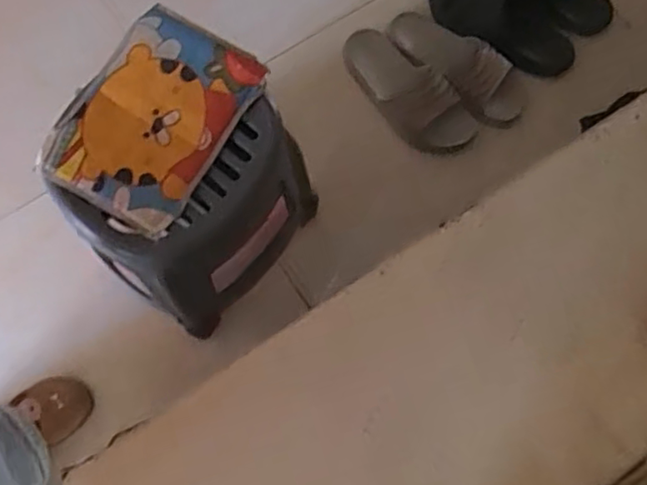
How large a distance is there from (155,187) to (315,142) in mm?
469

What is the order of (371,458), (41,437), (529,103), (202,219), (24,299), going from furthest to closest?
1. (529,103)
2. (24,299)
3. (41,437)
4. (202,219)
5. (371,458)

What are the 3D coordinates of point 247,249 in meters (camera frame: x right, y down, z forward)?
(-0.105, 0.010, 0.846)

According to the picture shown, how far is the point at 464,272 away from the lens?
62.8 cm

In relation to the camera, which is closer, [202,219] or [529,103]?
[202,219]

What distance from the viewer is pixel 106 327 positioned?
101.3 cm

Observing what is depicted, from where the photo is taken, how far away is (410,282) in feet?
2.07

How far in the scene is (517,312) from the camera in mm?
619

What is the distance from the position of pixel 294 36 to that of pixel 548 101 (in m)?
0.48

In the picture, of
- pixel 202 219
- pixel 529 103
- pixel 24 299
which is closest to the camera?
pixel 202 219

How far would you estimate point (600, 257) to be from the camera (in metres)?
0.64

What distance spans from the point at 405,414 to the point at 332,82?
2.182ft

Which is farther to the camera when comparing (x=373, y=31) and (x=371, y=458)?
(x=373, y=31)

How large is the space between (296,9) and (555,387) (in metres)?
0.84

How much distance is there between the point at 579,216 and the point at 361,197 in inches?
20.67

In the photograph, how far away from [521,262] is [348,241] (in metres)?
0.54

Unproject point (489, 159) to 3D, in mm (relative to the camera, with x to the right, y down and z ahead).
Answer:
(289, -145, 1093)

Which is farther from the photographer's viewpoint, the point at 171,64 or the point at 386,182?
the point at 386,182

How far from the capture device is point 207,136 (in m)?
0.70

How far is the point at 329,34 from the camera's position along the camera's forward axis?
1170mm

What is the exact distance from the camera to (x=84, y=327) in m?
1.01

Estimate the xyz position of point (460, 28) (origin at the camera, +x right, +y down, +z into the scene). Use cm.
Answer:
(25.1, -39.2, 114.7)

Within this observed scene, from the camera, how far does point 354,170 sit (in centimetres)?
111.8
